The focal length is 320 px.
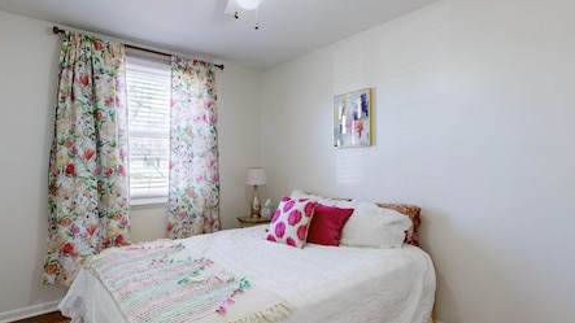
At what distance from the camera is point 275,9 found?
2.53m

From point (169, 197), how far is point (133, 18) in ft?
5.64

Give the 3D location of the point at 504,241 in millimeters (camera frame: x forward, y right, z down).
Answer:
(2161, 1412, 526)

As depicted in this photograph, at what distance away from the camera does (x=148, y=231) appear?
323 cm

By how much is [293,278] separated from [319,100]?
6.82 ft

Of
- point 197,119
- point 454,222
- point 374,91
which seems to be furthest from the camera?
point 197,119

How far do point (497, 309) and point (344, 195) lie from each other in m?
1.45

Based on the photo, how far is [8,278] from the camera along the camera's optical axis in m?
2.54

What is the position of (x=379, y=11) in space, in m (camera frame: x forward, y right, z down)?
(2.60, 0.73, -1.21)

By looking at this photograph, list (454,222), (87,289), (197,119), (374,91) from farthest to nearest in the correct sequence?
(197,119) → (374,91) → (454,222) → (87,289)

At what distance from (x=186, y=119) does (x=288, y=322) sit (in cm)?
255

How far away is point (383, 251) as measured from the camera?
229 centimetres

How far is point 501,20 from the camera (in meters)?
2.18

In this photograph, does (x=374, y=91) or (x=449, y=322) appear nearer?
(x=449, y=322)

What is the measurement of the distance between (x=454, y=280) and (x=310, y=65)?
7.96ft

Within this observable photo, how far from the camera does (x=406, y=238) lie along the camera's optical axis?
2.47 metres

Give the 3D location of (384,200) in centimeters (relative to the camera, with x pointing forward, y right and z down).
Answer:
(282, 83, 34)

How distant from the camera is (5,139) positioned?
2533mm

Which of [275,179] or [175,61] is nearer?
[175,61]

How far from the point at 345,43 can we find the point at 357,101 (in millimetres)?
618

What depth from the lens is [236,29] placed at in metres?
2.88

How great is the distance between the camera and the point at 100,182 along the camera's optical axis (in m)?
2.83

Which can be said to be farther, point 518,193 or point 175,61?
point 175,61
